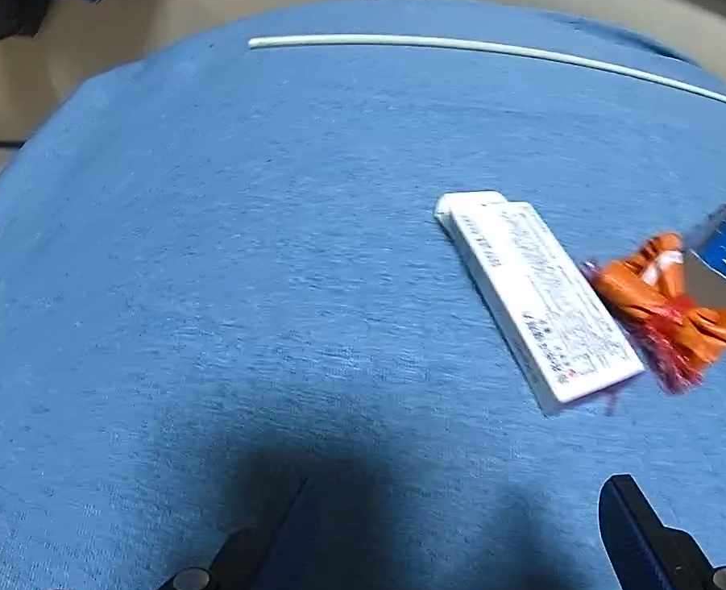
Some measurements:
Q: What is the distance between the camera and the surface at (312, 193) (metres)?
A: 0.252
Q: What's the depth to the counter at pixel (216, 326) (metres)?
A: 0.196
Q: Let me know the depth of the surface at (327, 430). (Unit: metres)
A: 0.171
